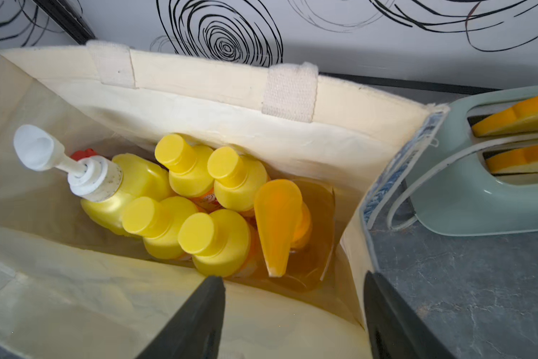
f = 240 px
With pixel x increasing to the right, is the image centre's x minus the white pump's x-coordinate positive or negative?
positive

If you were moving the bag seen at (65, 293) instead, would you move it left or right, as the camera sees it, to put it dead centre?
right

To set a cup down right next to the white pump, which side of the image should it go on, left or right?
left

